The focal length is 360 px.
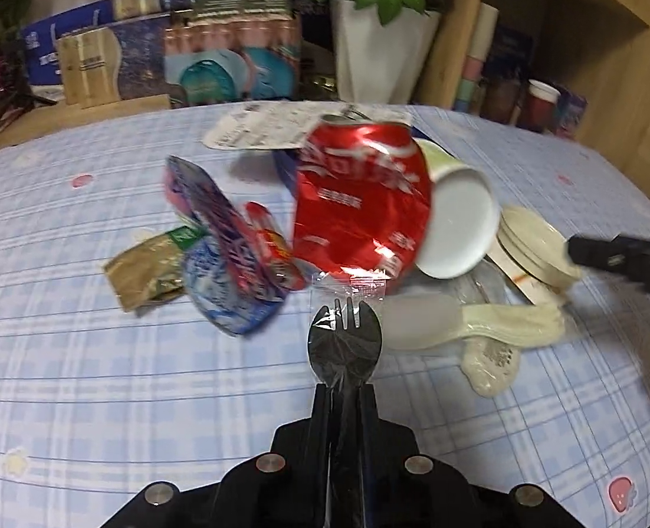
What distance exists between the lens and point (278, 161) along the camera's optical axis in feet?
1.002

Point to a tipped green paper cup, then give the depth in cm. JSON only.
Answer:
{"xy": [457, 221], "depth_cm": 20.8}

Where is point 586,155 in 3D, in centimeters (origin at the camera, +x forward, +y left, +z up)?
(55.8, -50.7, 23.0)

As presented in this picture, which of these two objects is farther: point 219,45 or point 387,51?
point 387,51

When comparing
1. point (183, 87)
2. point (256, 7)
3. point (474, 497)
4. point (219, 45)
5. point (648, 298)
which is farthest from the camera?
point (256, 7)

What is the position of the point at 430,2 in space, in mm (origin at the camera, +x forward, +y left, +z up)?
(435, -153, 409)

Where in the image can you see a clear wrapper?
[343,345]

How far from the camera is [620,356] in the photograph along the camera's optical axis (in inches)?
8.42

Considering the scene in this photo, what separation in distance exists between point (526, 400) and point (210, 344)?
0.632ft

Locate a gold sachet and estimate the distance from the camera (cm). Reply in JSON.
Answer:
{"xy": [147, 271], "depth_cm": 21.4}

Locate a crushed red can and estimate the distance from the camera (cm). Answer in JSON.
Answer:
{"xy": [363, 203], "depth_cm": 19.8}

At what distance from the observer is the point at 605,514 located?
0.415ft

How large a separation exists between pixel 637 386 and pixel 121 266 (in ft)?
1.292

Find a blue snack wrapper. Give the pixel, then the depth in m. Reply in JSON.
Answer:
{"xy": [227, 256], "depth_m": 0.171}

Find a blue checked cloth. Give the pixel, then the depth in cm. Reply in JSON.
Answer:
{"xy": [50, 380], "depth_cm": 16.4}

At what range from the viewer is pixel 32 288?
211 millimetres

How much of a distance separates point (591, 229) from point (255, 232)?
37.6cm

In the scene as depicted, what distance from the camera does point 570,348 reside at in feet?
0.707

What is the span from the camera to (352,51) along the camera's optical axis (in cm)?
49.4

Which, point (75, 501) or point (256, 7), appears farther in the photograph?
point (256, 7)

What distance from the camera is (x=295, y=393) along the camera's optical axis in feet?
0.596

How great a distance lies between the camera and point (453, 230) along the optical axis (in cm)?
21.0

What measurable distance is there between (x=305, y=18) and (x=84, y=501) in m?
0.767
